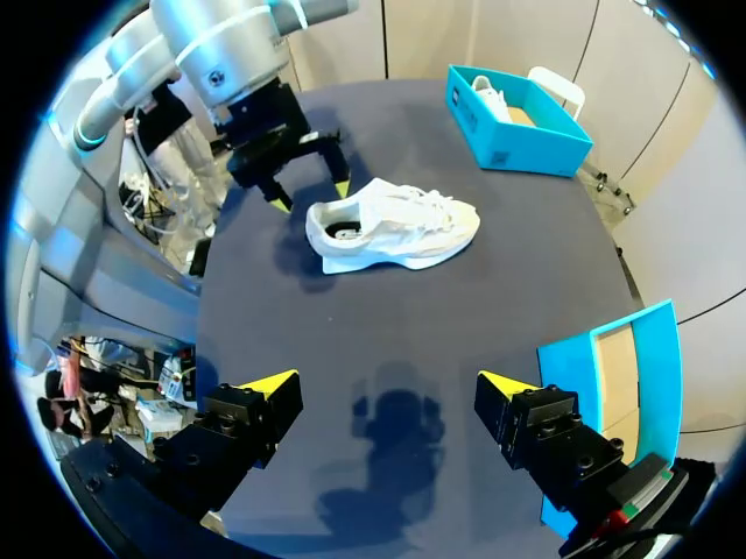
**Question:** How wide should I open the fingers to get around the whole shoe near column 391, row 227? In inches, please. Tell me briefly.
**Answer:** The breadth of the whole shoe near column 391, row 227 is about 5.0 inches.

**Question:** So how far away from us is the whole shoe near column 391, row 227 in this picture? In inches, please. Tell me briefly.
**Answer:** The depth of the whole shoe near column 391, row 227 is 12.9 inches.

